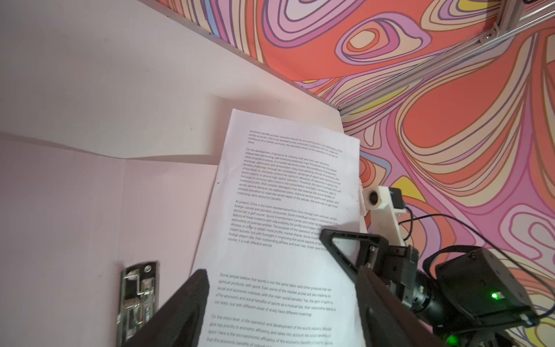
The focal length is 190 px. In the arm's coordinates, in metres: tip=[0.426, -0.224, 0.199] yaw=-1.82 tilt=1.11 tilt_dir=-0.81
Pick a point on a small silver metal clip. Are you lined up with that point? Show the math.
Small silver metal clip: at (139, 276)
Going straight down, the gripper lands at: (153, 270)
Gap right in the picture ≈ -0.011 m
Gap up in the picture ≈ -0.005 m
Picture right, in the arm's axes = (cos(yaw), sin(yaw)) = (cos(-1.82), sin(-1.82)) = (-0.247, -0.969)
Picture up, in the arm's axes = (-sin(yaw), cos(yaw)) = (0.969, -0.247)
Move = gap right × picture right + gap up × picture up = -0.011 × (-0.247, -0.969) + (-0.005) × (0.969, -0.247) = (-0.002, 0.012) m
Goal = tip + move = (0.426, -0.224) + (-0.002, 0.012) = (0.424, -0.212) m
Length of the move = √((-0.002)² + 0.012²) = 0.012 m
Lined up (within 0.02 m)? 0.012 < 0.02, so yes
